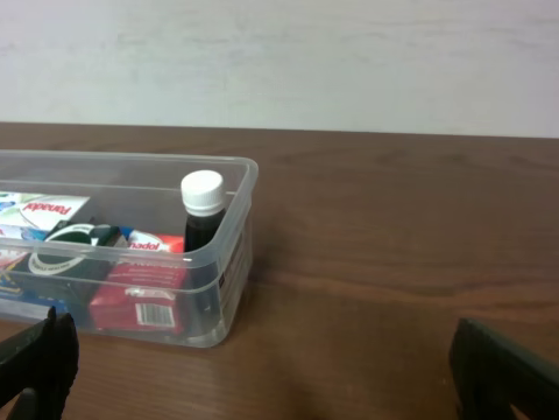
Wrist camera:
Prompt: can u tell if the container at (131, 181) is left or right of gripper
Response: left

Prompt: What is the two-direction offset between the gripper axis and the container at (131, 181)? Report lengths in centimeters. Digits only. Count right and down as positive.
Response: -12.5, 5.2

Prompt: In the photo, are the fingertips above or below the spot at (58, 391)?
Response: above

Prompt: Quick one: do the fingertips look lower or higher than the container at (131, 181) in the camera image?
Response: lower

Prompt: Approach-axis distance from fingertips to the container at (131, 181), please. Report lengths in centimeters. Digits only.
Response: 25.8

